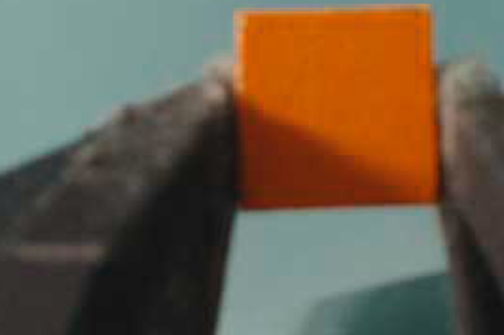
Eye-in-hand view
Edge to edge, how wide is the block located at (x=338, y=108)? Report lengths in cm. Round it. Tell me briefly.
From the image, the width of the block located at (x=338, y=108) is estimated at 2 centimetres.
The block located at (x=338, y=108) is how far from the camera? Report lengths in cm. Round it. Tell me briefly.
Seen from the camera, the block located at (x=338, y=108) lies at a depth of 15 centimetres.
